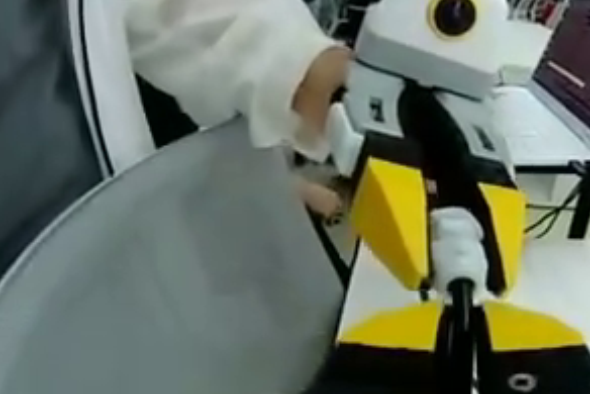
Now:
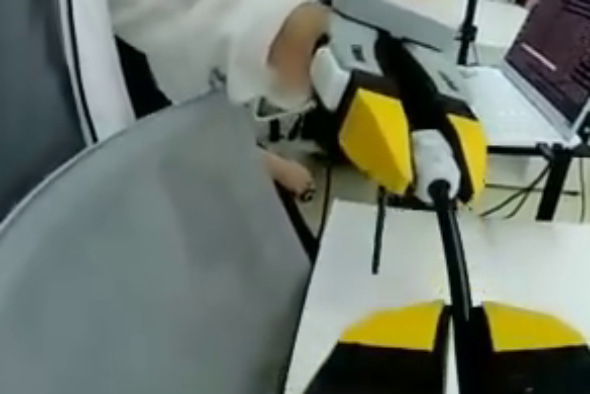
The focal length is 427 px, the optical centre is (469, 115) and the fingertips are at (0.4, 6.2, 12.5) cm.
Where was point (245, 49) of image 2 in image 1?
[268, 95]
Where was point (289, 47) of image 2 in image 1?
[312, 95]
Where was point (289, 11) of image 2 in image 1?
[312, 58]
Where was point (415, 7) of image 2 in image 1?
[443, 51]
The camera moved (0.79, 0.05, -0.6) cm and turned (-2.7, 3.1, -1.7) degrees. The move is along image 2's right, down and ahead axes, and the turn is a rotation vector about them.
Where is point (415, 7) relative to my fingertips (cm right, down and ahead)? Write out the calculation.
Same point in image 1: (443, 51)
Lens distortion: too large to triangulate
Depth by eye ≈ 24.7 cm
Right of the camera ≈ -3.3 cm
Down from the camera ≈ -6.4 cm
From the fingertips = (right, down, depth) - fingertips = (-3.3, -6.4, 24.7) - (0.4, 6.2, 12.5) = (-3.7, -12.6, 12.2) cm
Between the fingers? no
